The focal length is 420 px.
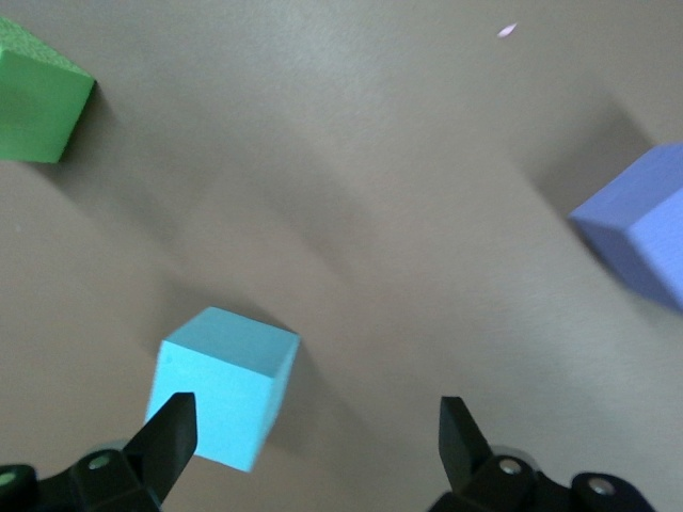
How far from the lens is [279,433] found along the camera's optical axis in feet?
0.922

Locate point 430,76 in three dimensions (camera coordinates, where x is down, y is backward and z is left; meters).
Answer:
(-0.103, -0.230, -0.048)

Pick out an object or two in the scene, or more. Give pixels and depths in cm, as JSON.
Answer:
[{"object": "green cube", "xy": [37, 102], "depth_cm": 22.5}]

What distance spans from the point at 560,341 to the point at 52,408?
35.1 centimetres

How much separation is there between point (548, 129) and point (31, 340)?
1.193 feet

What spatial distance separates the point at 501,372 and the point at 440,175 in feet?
0.419

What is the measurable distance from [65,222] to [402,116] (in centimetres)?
22.7

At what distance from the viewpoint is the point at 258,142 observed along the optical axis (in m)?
0.247

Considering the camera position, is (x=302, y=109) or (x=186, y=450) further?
(x=302, y=109)

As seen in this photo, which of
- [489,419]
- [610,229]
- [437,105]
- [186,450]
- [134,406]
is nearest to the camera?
[186,450]

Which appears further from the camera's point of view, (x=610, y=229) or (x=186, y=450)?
(x=610, y=229)

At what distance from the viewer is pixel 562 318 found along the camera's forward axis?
0.810 ft

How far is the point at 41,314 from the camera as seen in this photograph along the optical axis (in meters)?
0.285

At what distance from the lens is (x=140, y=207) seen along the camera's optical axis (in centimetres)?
26.3

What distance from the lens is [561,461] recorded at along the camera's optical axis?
10.38 inches

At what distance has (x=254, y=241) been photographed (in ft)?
0.849

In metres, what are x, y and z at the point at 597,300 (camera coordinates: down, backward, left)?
(0.023, -0.243, -0.149)

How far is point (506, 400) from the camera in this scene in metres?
0.260
